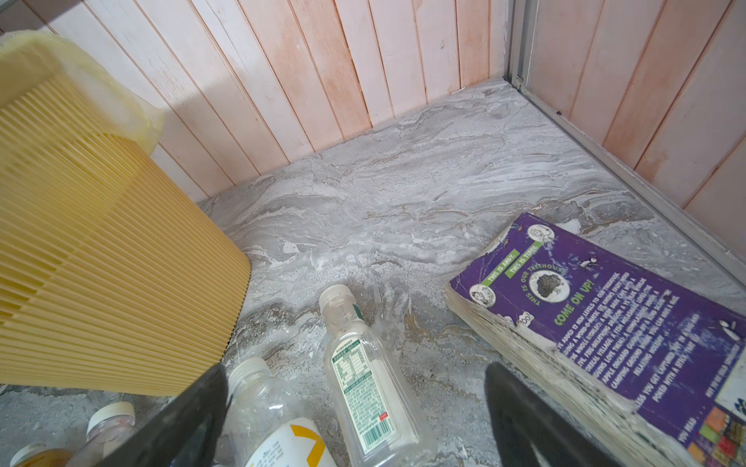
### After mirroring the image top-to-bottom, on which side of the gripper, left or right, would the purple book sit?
Right.

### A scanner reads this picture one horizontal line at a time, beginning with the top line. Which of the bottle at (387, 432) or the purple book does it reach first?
The purple book.

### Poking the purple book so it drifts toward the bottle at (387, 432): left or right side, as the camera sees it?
Right.

